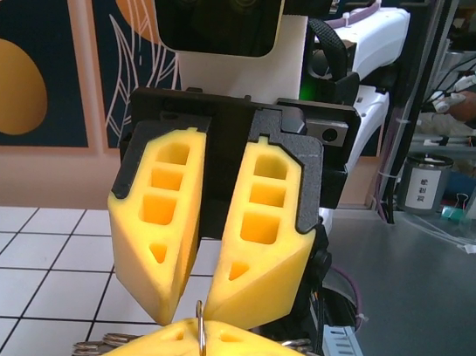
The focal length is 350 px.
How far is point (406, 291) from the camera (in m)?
0.51
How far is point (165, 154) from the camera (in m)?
0.12
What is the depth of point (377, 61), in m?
0.37
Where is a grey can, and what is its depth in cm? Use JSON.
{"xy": [426, 172], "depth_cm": 66.2}
